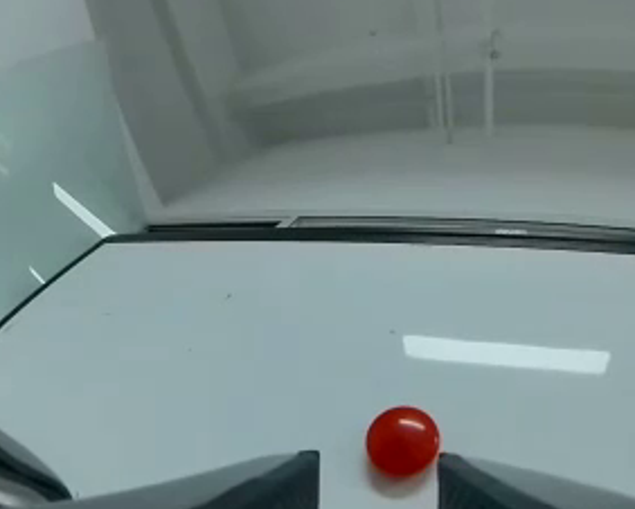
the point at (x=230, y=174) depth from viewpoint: 199.3 centimetres
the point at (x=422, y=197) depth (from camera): 107.4 centimetres
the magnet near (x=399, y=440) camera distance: 11.2 centimetres
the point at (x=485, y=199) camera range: 96.5 centimetres
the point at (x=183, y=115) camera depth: 209.2 centimetres
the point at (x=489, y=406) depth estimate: 12.4 centimetres
